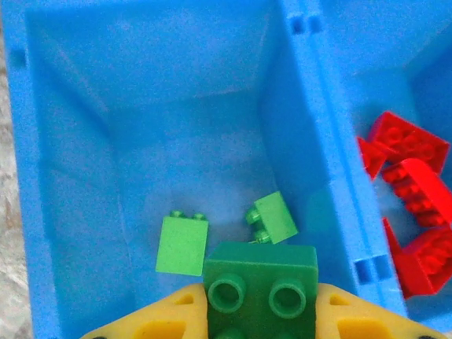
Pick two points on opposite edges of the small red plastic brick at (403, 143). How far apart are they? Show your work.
Physical size ≈ 6.7 cm
Edge pixels: (372, 128), (443, 164)
Apparent size = √((443 − 372)² + (164 − 128)²) = 80 px
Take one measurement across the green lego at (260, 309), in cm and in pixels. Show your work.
Physical size ≈ 2.6 cm
Edge pixels: (207, 309), (314, 309)
Apparent size = 314 − 207 = 107 px
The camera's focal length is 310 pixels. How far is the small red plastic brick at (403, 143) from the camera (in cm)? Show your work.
Depth = focal length × physical size ÷ apparent size = 310 × 6.7 ÷ 80 = 26.0 cm
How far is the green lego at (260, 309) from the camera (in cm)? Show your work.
Depth = focal length × physical size ÷ apparent size = 310 × 2.6 ÷ 107 = 7.5 cm
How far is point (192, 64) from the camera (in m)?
0.220
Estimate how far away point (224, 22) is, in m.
0.185
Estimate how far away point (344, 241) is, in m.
0.149
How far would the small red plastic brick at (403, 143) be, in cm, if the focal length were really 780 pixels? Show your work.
Depth = focal length × physical size ÷ apparent size = 780 × 6.7 ÷ 80 = 65.3 cm
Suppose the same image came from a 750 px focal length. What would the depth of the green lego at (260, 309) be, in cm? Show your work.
Depth = focal length × physical size ÷ apparent size = 750 × 2.6 ÷ 107 = 18.2 cm
